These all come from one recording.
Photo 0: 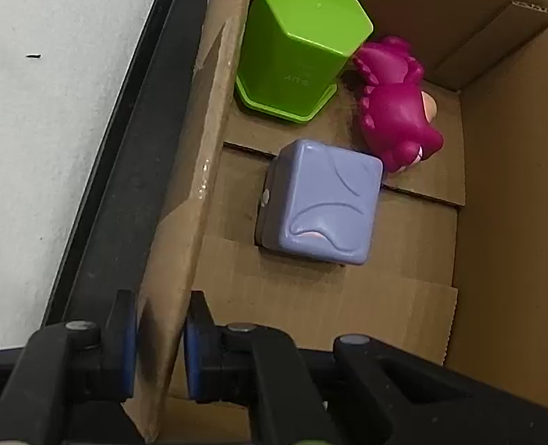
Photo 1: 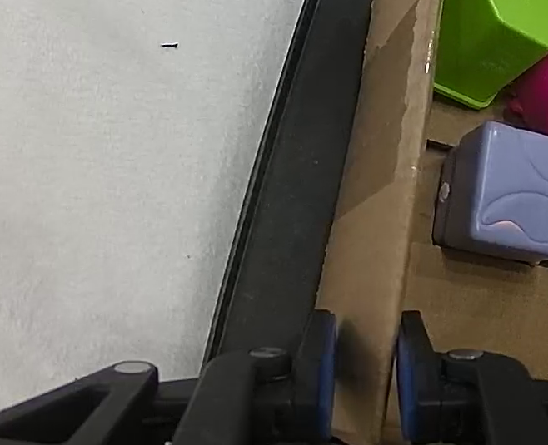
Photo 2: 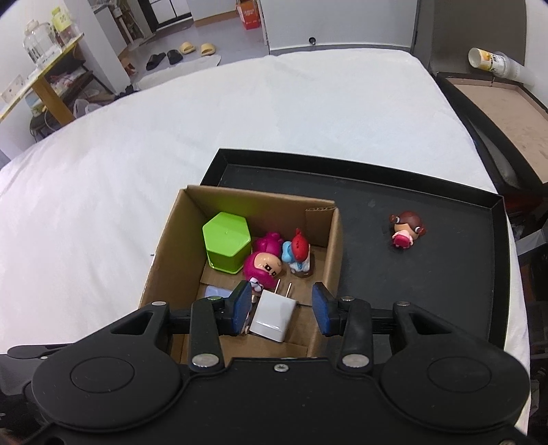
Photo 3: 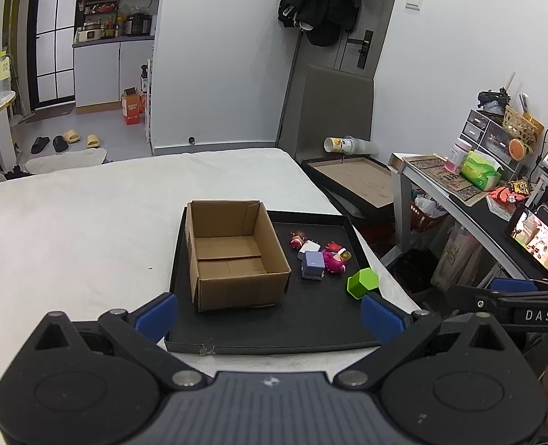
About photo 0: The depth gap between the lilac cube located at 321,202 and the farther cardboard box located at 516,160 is 3.1 cm.
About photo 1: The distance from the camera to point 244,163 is 24.4 cm.
